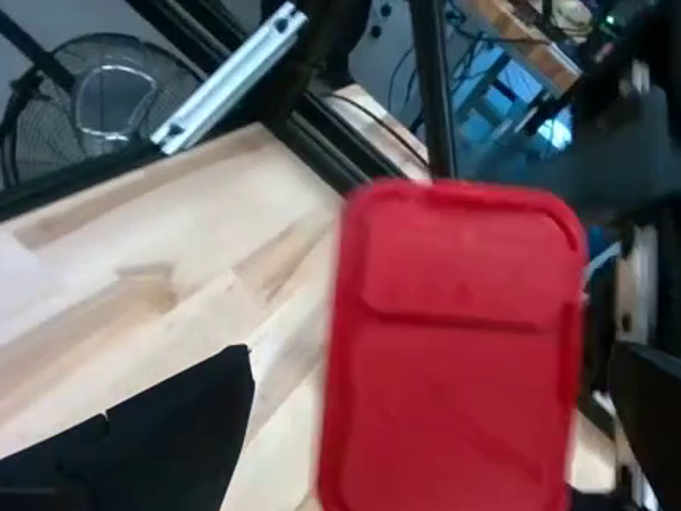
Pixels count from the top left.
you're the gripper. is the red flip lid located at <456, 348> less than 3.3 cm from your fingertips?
Yes
